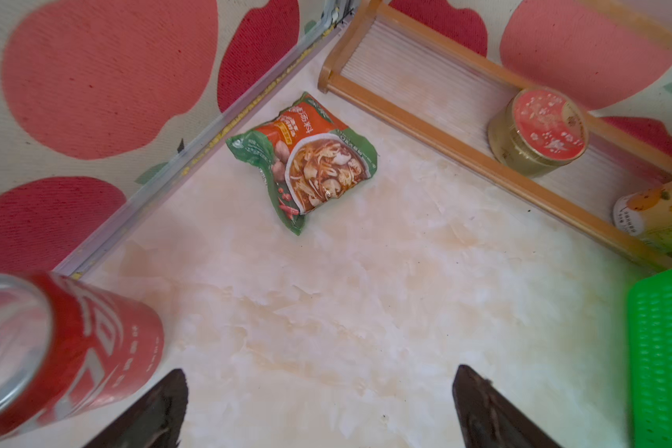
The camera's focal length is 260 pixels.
Taken left-right from the claw, the red soda can is located 105 mm to the left.
The lateral and vertical move bringing the gripper in line with the container near (537, 131) is 256 mm to the right and 47 mm up.
Only counting the approach direction, the red soda can is forward of the fingertip plane by 11 mm.
The remaining forward travel before the fingers are even with the container near (537, 131) is 259 mm.
